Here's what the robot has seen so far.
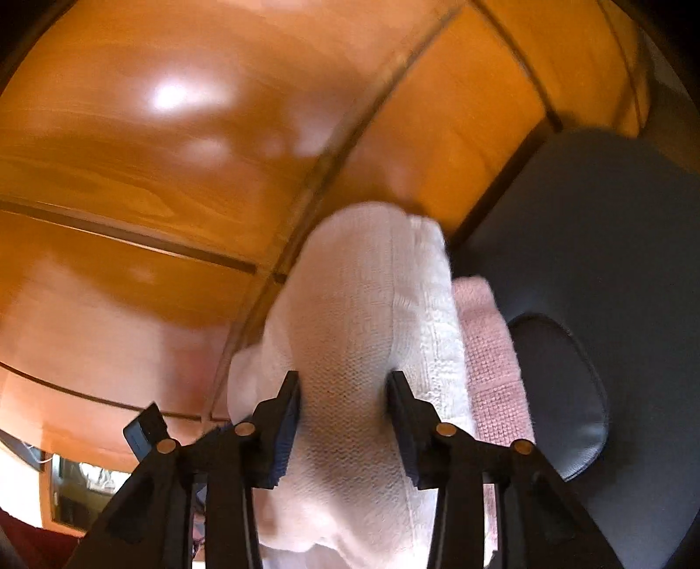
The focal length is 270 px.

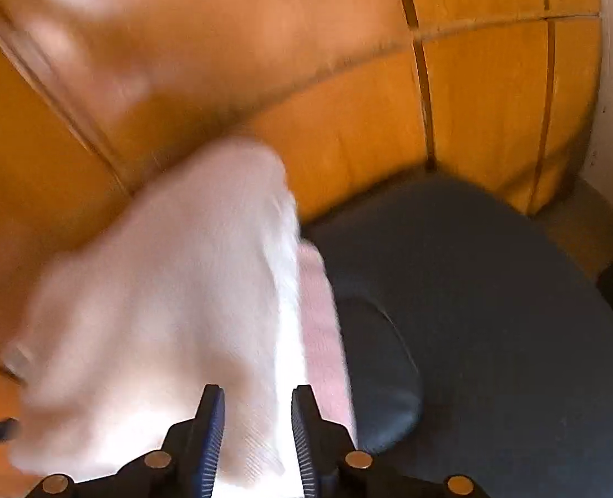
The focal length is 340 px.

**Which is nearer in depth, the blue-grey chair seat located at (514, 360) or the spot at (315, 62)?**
The blue-grey chair seat located at (514, 360)

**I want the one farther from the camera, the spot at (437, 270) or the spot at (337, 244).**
The spot at (337, 244)

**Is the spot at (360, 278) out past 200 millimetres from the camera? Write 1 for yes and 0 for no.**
1

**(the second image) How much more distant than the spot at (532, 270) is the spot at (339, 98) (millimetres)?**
58 millimetres

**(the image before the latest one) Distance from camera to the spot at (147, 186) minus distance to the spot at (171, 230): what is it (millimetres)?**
-35 millimetres

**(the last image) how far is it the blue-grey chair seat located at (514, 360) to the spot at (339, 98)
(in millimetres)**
327 millimetres

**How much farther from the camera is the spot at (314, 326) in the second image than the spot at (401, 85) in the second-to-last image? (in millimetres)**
112 millimetres

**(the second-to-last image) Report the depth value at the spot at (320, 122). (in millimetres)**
163 millimetres

